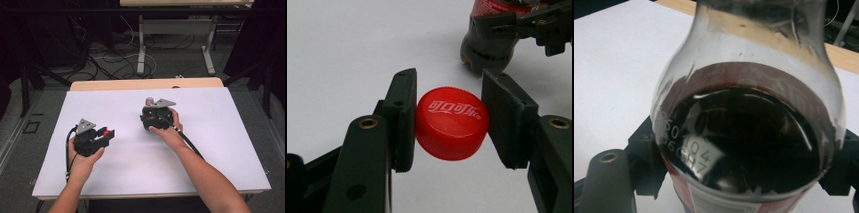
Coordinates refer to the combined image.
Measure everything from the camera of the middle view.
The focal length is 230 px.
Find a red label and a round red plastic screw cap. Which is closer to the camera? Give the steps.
Red label: at (484, 5), depth ≈ 23.2 cm
Round red plastic screw cap: at (452, 121), depth ≈ 9.2 cm
Depths: 9.2 < 23.2
Closer to the camera: round red plastic screw cap
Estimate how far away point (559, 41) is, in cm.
19.9
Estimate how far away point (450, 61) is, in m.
0.310
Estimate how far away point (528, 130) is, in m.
0.080
